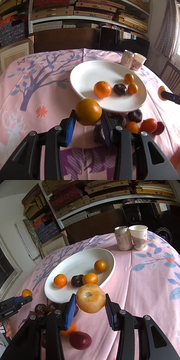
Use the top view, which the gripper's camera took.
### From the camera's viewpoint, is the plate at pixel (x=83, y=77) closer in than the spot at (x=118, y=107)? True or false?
false

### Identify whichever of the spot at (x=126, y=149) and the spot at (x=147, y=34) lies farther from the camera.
the spot at (x=147, y=34)

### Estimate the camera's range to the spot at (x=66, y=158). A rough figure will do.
5 inches

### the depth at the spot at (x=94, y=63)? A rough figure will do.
13 inches

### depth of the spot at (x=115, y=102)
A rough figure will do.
9 inches

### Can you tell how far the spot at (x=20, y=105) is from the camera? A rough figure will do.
7 inches

